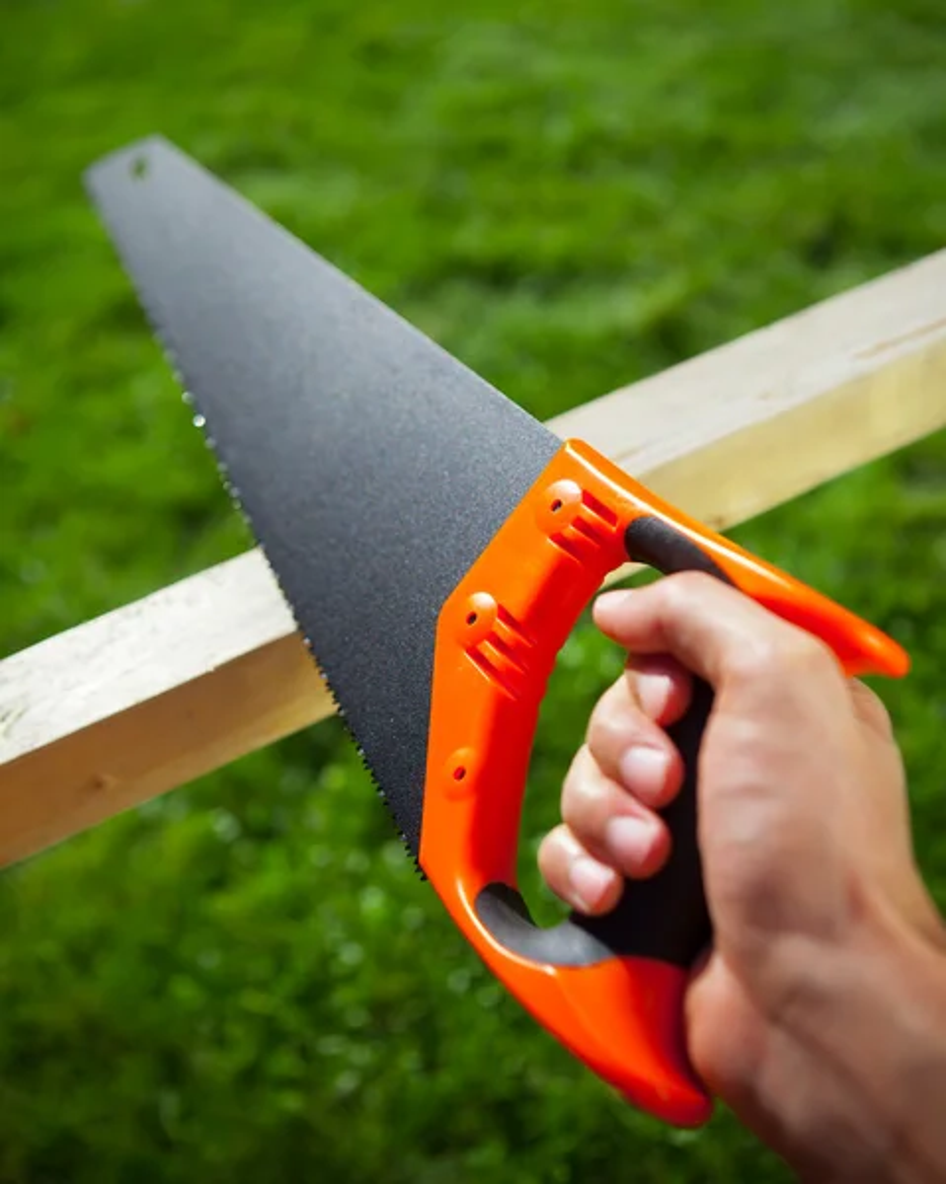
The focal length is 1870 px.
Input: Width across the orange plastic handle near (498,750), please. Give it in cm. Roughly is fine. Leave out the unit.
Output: 13
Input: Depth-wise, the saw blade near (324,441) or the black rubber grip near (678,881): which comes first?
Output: black rubber grip
